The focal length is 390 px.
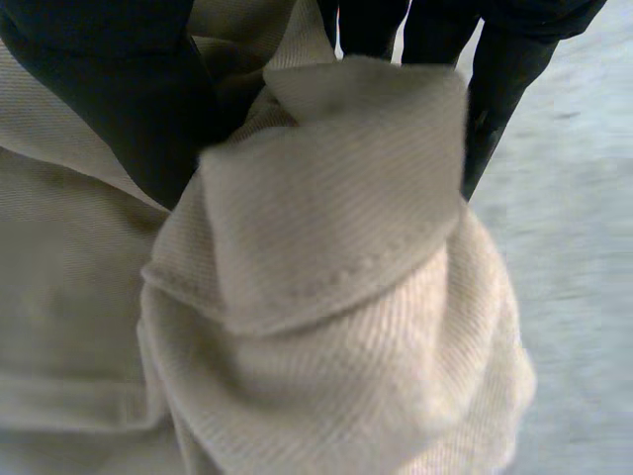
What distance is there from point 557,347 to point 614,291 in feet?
0.33

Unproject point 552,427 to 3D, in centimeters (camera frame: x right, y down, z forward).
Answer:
(29.1, 23.6, 46.9)

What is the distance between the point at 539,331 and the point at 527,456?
0.15 m

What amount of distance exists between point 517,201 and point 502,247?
6.9cm

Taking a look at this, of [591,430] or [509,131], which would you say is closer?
[591,430]

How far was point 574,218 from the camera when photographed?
0.51m

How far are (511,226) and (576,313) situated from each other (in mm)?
134

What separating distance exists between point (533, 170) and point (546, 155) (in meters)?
0.03

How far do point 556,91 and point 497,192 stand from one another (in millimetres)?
173

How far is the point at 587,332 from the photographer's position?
483mm

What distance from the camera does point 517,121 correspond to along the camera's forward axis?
0.56 metres

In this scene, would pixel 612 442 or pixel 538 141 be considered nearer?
pixel 612 442

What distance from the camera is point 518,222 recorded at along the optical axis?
20.78 inches

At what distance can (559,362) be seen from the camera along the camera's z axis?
1.582ft

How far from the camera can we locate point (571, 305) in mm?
493

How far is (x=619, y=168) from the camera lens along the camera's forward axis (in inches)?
20.30

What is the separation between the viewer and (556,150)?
1.763ft

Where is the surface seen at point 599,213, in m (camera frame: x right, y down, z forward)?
(0.378, -0.028, 0.509)

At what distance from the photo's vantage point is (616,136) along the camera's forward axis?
0.53 metres

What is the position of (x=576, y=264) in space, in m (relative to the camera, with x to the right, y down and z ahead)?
(0.342, 0.039, 0.502)
